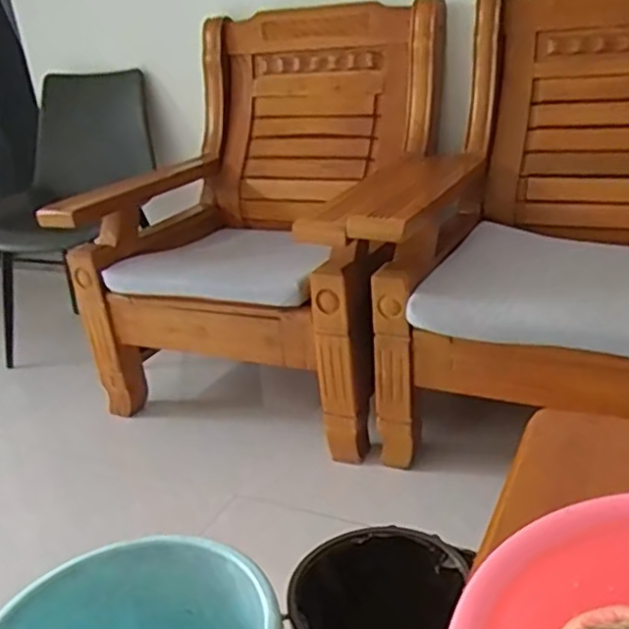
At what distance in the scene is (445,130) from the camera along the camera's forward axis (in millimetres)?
1683

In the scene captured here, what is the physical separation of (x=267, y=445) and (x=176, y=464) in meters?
0.232

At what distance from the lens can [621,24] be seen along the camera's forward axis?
1500 mm

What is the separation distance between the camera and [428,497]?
1426 millimetres

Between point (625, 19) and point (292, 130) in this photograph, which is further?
point (292, 130)

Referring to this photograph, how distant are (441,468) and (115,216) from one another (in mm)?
971

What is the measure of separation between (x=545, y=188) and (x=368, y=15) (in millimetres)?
617

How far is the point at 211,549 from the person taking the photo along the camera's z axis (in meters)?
0.871

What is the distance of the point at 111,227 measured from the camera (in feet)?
5.477

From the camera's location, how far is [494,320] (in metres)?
1.181

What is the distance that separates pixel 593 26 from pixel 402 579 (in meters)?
1.281

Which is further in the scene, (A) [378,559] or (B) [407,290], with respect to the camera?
(B) [407,290]

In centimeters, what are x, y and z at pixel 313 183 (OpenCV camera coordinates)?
(-0.1, -34.5, 182.7)

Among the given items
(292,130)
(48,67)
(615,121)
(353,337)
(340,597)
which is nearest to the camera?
(340,597)

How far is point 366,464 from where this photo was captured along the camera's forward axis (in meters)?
1.487

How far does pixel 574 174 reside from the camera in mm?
1564

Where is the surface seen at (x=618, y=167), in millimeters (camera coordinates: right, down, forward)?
(685, -330, 1524)

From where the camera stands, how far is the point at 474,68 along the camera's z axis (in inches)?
64.00

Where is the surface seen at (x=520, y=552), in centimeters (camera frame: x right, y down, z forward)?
(14.7, 17.0, 46.9)

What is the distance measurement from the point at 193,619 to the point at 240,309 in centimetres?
68.8

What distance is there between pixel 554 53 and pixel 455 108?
0.813 ft

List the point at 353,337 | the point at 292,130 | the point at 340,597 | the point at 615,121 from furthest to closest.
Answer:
the point at 292,130
the point at 615,121
the point at 353,337
the point at 340,597

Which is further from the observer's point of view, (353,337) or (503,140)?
(503,140)
